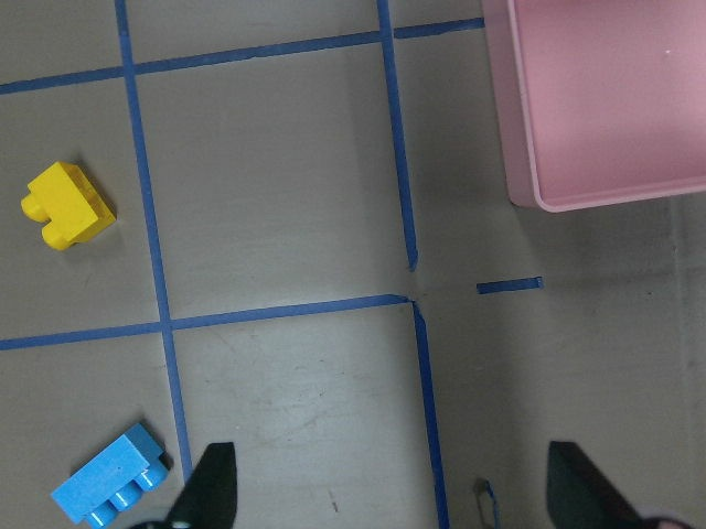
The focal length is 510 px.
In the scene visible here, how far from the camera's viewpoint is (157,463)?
0.479 meters

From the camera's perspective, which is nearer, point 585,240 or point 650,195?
point 650,195

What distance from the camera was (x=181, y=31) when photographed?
1.536ft

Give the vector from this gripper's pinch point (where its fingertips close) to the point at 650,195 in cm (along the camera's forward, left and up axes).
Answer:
(20.2, -19.6, 10.8)

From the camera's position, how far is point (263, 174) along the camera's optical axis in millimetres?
474

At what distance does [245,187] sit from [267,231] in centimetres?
4.6

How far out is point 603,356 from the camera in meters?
0.473

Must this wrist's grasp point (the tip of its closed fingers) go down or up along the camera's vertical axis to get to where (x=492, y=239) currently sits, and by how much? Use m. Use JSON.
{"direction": "up", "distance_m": 0.082}

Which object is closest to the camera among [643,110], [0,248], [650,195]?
[650,195]

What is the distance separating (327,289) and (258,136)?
155 millimetres

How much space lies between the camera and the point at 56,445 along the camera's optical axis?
499 millimetres

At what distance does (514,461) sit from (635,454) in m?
0.113

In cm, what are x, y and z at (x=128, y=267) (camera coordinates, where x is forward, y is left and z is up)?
(48.4, 21.5, -0.1)

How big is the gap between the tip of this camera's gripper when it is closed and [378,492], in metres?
0.365

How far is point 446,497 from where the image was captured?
48.7 centimetres

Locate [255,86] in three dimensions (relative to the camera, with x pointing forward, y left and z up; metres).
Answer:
(0.469, 0.092, 0.165)

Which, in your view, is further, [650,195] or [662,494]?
[662,494]

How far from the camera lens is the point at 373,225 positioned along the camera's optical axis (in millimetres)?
473

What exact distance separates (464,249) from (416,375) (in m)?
0.126

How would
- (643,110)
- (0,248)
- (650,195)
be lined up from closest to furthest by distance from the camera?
(650,195) < (643,110) < (0,248)

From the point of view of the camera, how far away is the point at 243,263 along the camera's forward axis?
480mm

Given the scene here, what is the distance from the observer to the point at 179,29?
468 mm

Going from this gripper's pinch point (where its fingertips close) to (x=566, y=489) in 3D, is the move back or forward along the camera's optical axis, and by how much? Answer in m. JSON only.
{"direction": "back", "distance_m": 0.028}

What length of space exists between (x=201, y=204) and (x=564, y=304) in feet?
1.144

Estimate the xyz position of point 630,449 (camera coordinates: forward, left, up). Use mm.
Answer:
(477, -257, -171)

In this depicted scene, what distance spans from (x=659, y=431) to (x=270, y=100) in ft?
1.552
